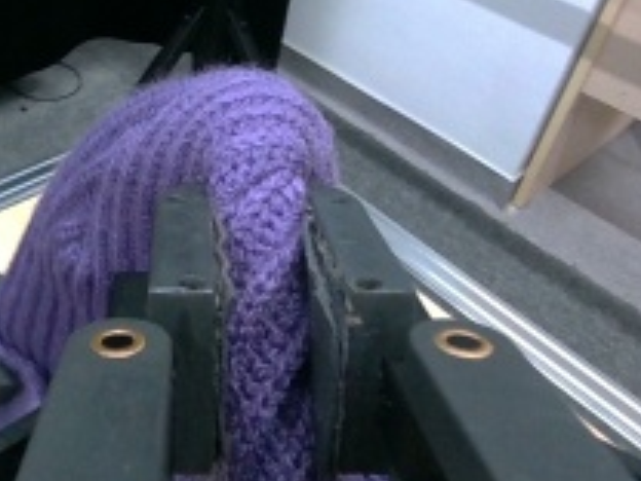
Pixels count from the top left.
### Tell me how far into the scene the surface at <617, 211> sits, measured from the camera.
Somewhere near 1696 millimeters.

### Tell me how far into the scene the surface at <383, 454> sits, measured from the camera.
Somewhere near 84 millimeters.

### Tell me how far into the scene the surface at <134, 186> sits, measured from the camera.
Somewhere near 136 millimeters.

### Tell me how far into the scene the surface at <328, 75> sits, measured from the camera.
Somewhere near 1805 millimeters.

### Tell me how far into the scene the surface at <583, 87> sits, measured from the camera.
Somewhere near 1421 millimeters.

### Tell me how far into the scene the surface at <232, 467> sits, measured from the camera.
Somewhere near 89 millimeters.

